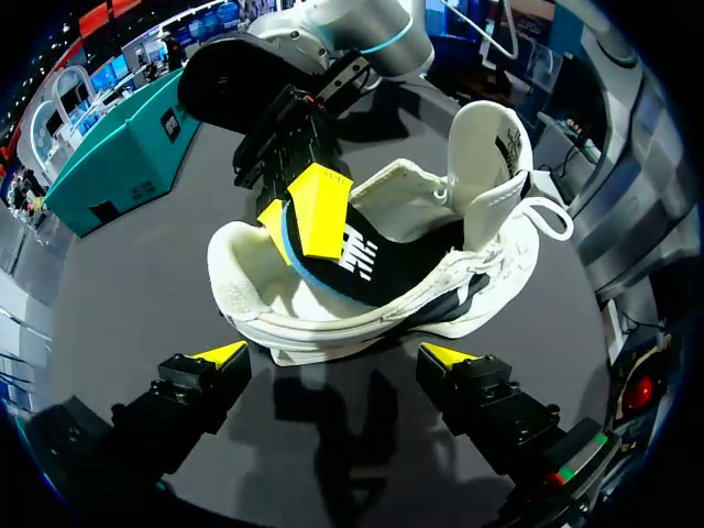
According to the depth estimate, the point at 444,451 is 138 millimetres from the camera.
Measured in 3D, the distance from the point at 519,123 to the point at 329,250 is 101 millimetres.
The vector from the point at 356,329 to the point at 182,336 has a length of 187 millimetres.
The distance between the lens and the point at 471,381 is 61 millimetres.
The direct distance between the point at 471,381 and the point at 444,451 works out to 153 millimetres.
